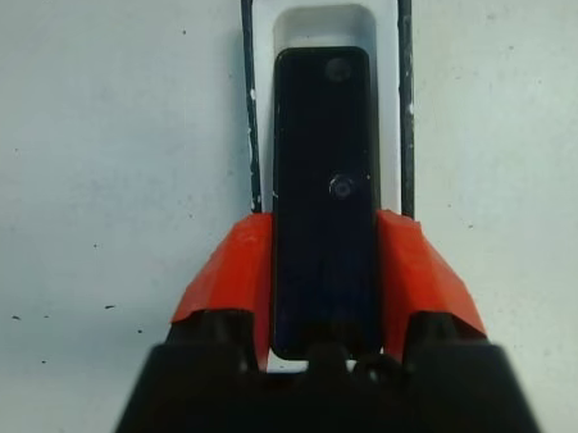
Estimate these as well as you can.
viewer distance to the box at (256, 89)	11 centimetres.
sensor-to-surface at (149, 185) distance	14 centimetres.
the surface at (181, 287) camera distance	14 centimetres.
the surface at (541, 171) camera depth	13 centimetres.
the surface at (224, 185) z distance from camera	14 centimetres.
